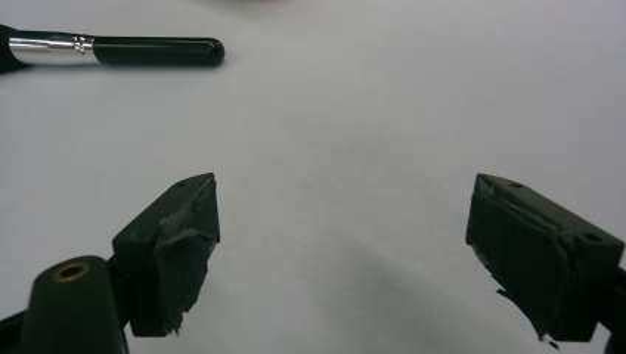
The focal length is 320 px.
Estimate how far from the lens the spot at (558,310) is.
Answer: About 6.4 cm.
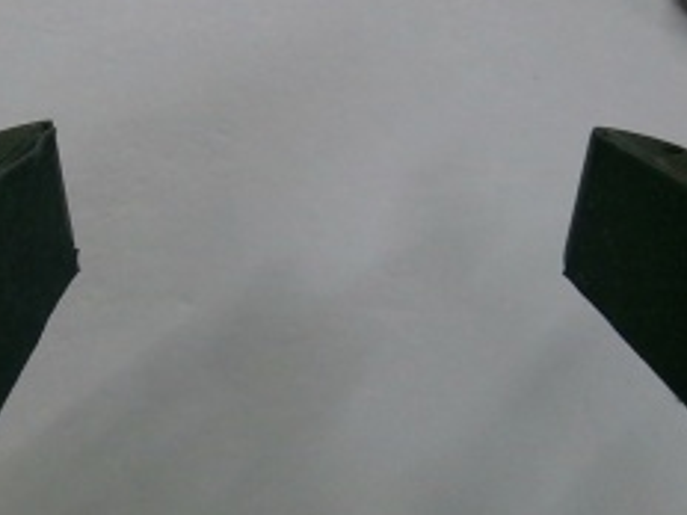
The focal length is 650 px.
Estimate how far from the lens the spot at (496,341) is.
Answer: About 13.8 cm.
